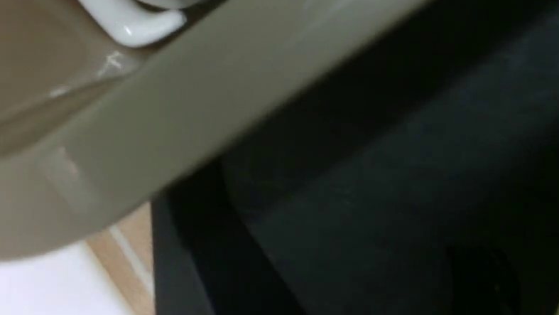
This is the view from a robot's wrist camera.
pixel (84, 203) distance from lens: 87 mm
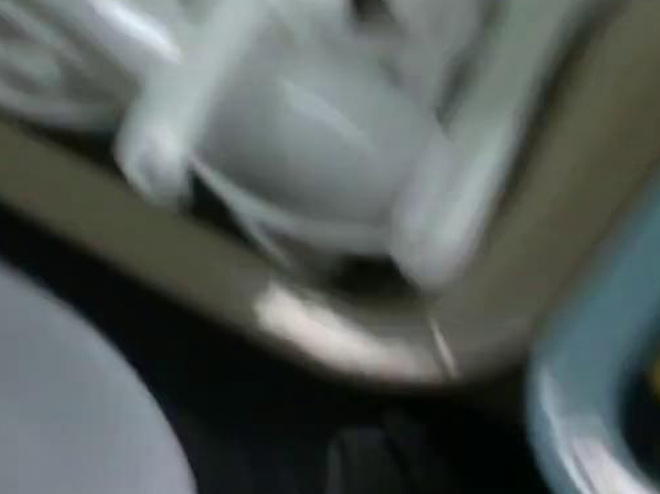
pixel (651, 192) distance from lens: 219 mm
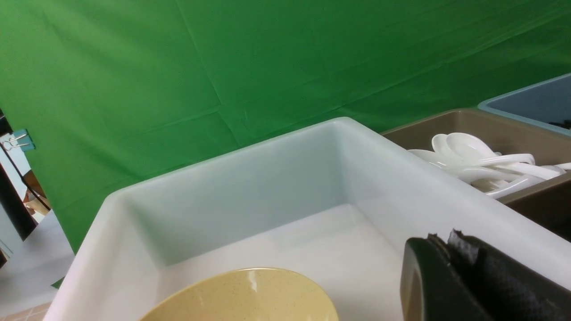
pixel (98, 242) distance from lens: 476 mm
